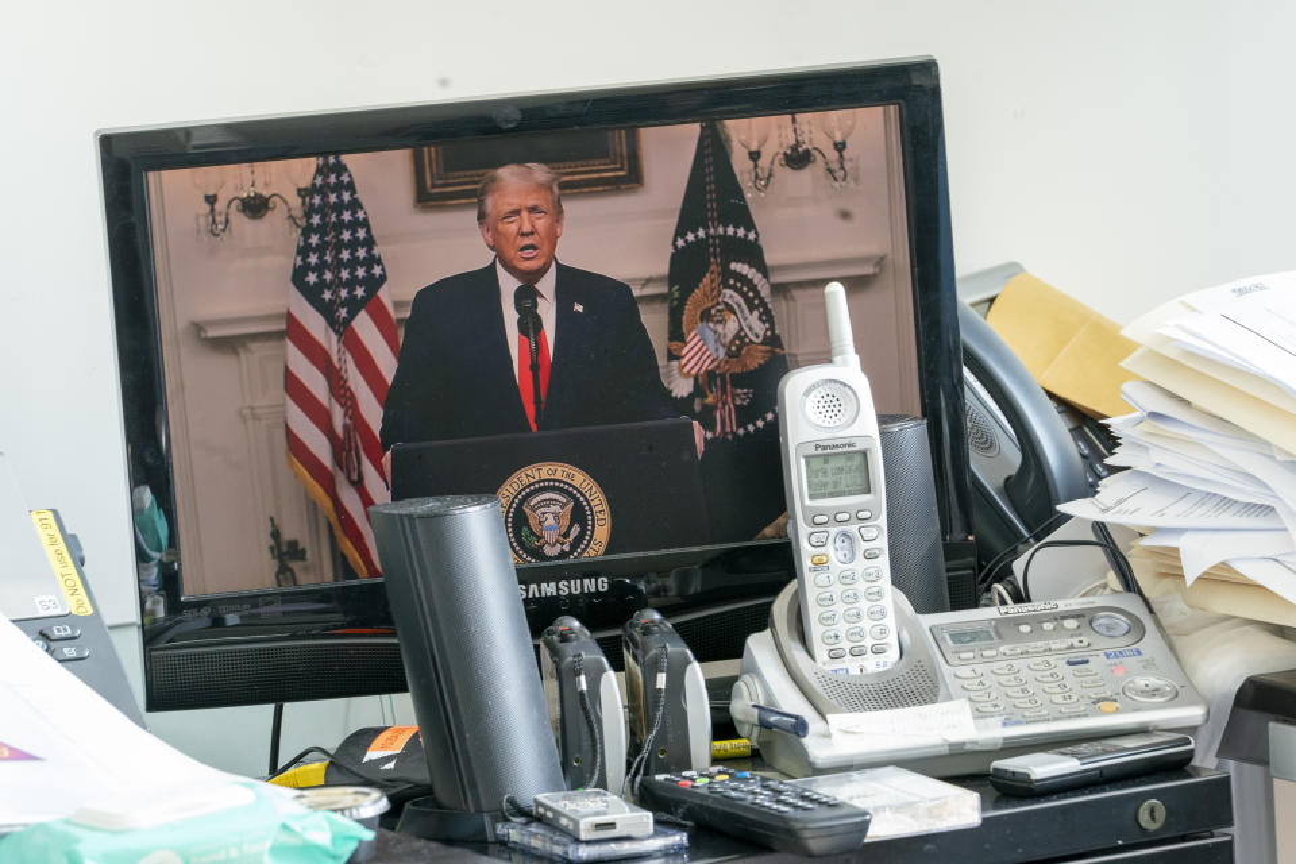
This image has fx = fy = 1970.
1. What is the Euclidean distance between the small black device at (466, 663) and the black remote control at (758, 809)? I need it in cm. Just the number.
17.0
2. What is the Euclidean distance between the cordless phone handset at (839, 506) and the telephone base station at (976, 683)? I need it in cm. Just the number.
12.2
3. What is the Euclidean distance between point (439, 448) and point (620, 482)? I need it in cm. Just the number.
10.7
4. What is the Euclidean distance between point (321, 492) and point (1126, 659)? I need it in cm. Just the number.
46.7
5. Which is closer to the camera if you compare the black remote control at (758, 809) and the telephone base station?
black remote control
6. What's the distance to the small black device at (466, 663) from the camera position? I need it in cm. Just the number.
98.0
